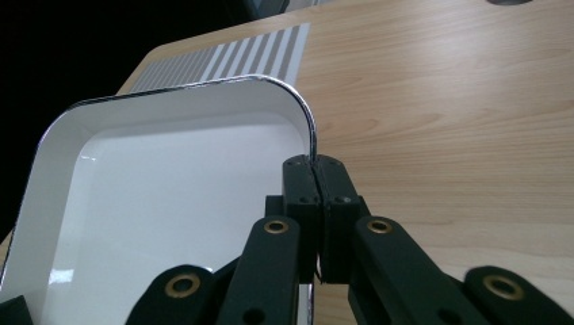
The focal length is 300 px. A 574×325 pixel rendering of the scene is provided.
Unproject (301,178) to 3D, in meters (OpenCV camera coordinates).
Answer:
(0.005, 0.005, 0.091)

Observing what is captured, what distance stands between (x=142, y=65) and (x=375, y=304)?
565 millimetres

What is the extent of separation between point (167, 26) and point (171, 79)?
0.814m

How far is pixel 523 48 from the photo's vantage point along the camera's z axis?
250 mm

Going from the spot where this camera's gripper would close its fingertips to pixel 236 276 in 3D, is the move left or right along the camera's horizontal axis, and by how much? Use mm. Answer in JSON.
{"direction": "left", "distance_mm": 18}

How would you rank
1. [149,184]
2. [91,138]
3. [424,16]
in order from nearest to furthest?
[149,184] → [91,138] → [424,16]

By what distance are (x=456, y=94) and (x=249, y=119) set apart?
0.185 m

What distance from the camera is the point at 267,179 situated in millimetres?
152

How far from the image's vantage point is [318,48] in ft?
1.178

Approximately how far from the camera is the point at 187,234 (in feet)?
0.510

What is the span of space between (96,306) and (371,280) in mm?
140

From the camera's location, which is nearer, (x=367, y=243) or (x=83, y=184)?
(x=367, y=243)

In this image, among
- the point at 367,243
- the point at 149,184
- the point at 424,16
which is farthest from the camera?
the point at 424,16

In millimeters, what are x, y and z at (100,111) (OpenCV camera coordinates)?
(-112, -30, 176)

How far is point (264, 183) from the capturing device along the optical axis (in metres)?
0.152

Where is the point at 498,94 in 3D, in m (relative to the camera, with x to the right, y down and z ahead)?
(0.168, -0.054, 0.231)

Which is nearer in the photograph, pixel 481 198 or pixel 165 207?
pixel 165 207

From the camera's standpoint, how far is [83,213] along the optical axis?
17.6cm

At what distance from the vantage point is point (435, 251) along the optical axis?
17.9 centimetres

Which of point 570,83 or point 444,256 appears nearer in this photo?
point 444,256

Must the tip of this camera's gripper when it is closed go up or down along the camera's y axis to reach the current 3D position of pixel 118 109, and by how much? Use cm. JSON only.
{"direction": "up", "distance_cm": 3.8}

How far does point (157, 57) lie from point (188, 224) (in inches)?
17.83

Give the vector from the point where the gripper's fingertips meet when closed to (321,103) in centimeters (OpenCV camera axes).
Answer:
(2.6, -6.5, 18.3)

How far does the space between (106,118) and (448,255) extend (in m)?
0.225

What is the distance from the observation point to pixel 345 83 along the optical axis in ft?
0.989

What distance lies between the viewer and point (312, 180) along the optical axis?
0.090 metres

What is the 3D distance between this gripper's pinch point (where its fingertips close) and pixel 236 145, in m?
0.066
